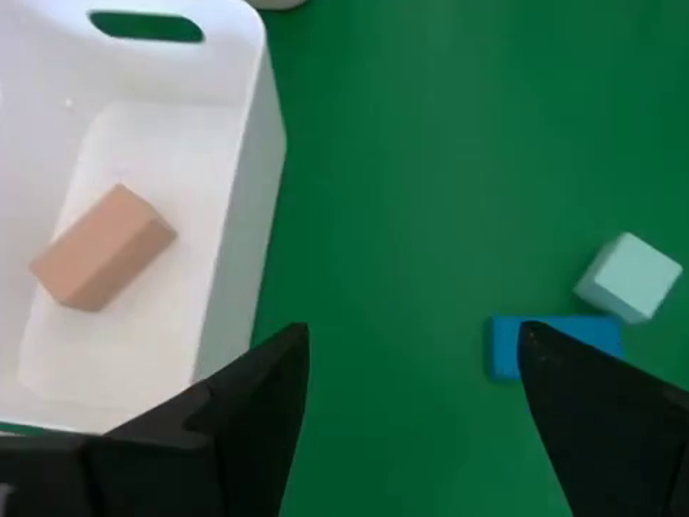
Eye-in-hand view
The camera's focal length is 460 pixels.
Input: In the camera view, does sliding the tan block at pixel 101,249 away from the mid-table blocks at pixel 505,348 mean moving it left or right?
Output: Left
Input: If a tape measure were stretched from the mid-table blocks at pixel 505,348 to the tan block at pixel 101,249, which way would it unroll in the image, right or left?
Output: Left
